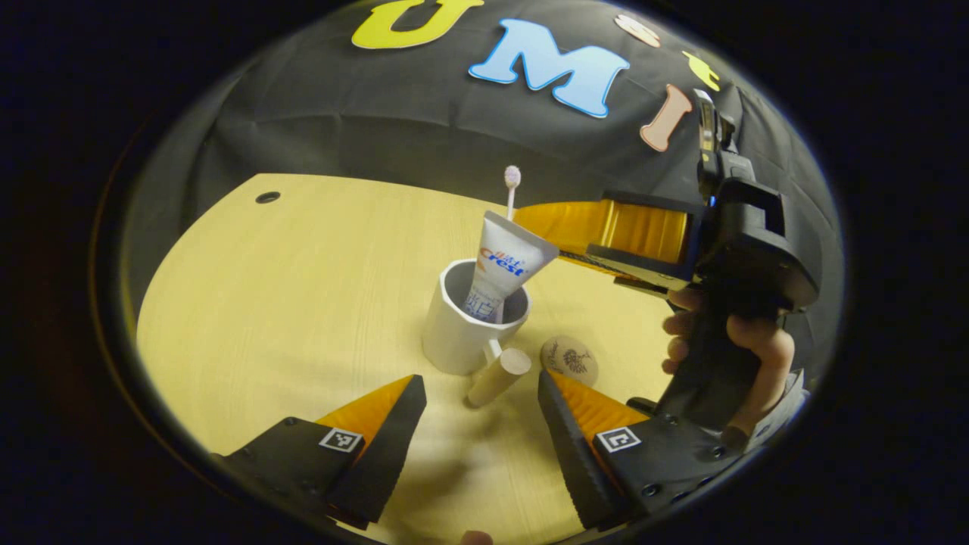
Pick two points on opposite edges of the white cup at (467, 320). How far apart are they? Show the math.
True size ~ 6.8 cm
Opposite edges: (432, 299), (503, 341)
Size in the image = sqrt((503 - 432)**2 + (341 - 299)**2) = 82 px
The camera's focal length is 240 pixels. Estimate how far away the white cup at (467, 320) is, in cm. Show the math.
Depth = focal length * true size / size in the image = 240 * 6.8 / 82 = 19.9 cm
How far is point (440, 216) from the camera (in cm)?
48.7
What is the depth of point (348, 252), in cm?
32.2
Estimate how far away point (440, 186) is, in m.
0.577
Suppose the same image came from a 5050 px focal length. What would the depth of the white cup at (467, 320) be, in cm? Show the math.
Depth = focal length * true size / size in the image = 5050 * 6.8 / 82 = 418.8 cm
